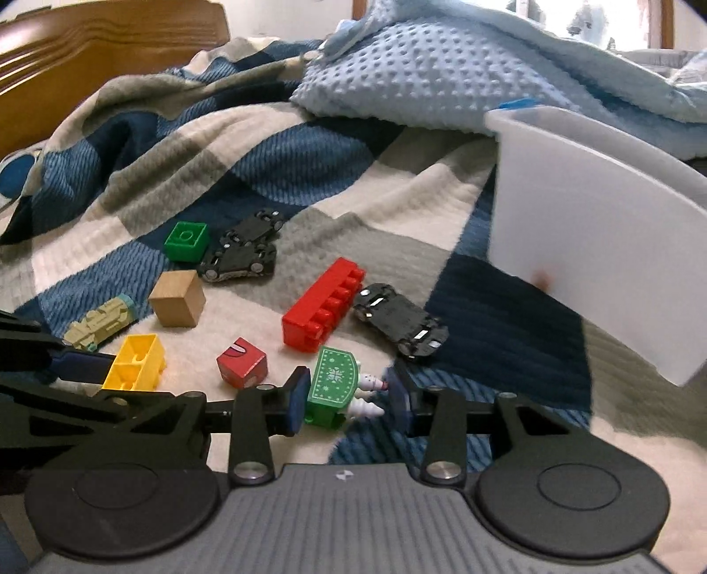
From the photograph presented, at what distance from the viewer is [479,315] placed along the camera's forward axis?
228 mm

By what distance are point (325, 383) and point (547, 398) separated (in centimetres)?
13.8

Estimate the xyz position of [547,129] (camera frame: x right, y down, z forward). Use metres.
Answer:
(0.219, -0.183, 0.281)

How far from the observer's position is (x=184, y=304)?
202 mm

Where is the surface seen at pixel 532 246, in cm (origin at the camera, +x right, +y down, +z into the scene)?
(15.5, -4.2, 24.7)

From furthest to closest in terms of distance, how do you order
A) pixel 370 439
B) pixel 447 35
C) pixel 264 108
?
pixel 264 108, pixel 447 35, pixel 370 439

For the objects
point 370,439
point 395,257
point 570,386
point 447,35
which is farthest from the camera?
point 447,35

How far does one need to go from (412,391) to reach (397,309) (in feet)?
0.351

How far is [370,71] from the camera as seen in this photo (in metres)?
0.353

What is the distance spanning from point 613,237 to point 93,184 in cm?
58.2

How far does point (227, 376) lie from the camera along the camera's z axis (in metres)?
0.172

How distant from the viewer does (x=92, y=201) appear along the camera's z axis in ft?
1.157

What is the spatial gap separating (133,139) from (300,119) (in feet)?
0.822

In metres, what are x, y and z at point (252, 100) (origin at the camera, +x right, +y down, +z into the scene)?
(-0.182, -0.370, 0.530)

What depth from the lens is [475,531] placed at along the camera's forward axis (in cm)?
4.0

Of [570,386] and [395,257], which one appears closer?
[570,386]

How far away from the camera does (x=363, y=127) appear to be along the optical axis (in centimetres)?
40.8

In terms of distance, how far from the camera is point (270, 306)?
0.230 meters

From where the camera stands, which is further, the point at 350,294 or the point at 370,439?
the point at 350,294

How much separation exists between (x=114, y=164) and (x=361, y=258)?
388 mm

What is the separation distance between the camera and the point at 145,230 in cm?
32.4

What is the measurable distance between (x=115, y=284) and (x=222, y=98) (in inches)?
17.12

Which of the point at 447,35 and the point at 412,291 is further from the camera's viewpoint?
the point at 447,35
